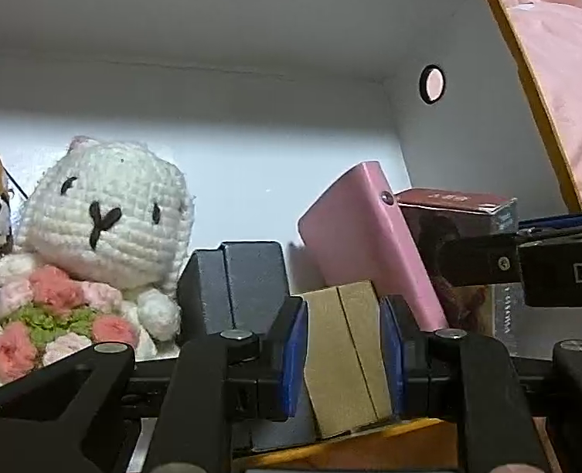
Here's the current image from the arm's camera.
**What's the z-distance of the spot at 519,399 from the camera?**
The depth is 3.1 inches.

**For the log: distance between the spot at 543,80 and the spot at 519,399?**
I get 13.4 inches.

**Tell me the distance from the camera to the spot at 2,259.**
Looks like 7.5 inches.

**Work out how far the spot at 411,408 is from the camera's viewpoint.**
It's 3.9 inches away.

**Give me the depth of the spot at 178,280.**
The camera is 8.1 inches from the spot at 178,280.

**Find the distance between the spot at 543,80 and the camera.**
Estimated at 14.2 inches.

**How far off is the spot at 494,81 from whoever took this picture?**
The depth is 10.4 inches.

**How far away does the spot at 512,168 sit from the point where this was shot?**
Roughly 10.1 inches.

